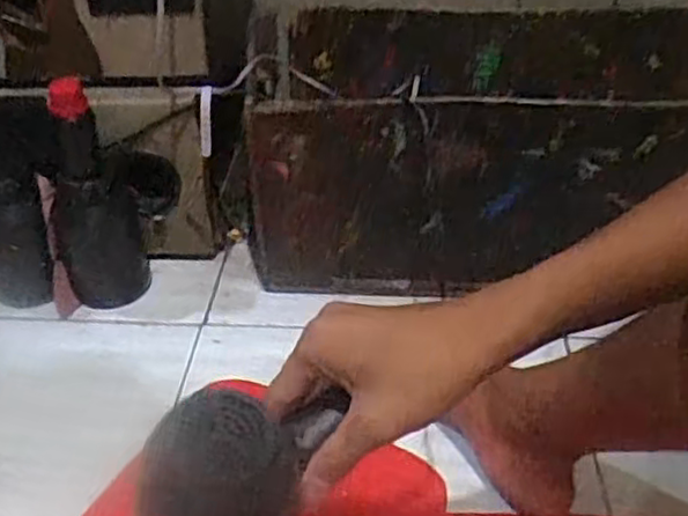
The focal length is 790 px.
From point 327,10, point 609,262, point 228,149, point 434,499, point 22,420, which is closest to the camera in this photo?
point 609,262

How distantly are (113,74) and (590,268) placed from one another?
24.65 inches

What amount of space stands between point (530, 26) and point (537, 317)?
0.783m

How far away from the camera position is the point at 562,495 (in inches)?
26.24

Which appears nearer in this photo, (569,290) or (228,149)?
(569,290)

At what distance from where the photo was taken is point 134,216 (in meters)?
0.935

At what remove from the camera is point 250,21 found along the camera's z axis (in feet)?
3.533

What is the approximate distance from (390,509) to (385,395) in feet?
1.003

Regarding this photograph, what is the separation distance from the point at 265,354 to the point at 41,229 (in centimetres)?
31.4

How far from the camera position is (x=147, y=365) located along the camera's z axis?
830mm

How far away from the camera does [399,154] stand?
2.808ft

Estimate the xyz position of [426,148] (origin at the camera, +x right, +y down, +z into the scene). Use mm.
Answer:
(87, -117, 857)

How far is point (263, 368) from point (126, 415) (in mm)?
148

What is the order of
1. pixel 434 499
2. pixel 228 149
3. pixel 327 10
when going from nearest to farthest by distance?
pixel 434 499 → pixel 228 149 → pixel 327 10

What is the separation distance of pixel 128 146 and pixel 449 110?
36.3cm

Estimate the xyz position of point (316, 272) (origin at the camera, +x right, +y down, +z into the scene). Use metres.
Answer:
(-0.033, 0.017, 0.922)

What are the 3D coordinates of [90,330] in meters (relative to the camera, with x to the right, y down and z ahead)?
(-0.290, 0.083, 0.886)

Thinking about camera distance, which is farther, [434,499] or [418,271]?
[418,271]

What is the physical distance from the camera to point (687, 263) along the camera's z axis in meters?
0.418

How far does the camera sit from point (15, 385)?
814 millimetres

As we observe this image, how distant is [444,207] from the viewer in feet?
2.902

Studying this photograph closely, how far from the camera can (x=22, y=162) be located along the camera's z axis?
0.893 meters

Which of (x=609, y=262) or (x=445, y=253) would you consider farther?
(x=445, y=253)
